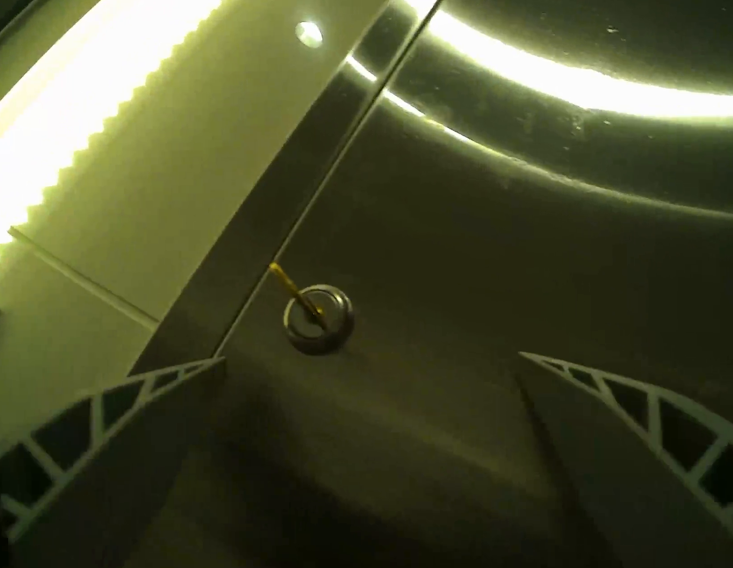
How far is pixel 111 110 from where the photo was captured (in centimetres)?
21.9

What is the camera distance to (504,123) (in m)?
0.15

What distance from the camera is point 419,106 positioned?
16.7cm

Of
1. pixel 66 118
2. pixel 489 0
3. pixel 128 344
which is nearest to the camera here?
pixel 128 344

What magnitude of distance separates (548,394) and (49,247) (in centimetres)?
20.8

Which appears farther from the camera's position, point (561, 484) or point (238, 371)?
point (238, 371)

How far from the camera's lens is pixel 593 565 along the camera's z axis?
9.4 centimetres

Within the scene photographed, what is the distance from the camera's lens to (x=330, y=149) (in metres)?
0.17

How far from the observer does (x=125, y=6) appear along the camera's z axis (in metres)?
0.22

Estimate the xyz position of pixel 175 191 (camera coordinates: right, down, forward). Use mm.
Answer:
(-82, -38, 181)

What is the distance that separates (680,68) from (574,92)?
46 millimetres

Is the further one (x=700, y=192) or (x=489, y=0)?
(x=489, y=0)

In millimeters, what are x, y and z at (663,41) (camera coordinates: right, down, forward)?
(123, -98, 154)

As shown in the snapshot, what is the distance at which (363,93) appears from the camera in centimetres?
17.8

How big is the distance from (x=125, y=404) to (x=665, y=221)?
152 millimetres

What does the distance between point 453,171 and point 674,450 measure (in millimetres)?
108

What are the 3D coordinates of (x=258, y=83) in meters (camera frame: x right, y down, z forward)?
(-0.053, -0.096, 0.201)

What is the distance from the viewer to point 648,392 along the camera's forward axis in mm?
81

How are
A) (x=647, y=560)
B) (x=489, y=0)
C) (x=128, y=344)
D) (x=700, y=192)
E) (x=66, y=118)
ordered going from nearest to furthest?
(x=647, y=560), (x=700, y=192), (x=128, y=344), (x=489, y=0), (x=66, y=118)

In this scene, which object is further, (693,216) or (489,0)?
(489,0)

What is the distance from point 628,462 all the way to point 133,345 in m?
0.15

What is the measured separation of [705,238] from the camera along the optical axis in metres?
0.12

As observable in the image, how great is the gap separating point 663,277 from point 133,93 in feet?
0.85
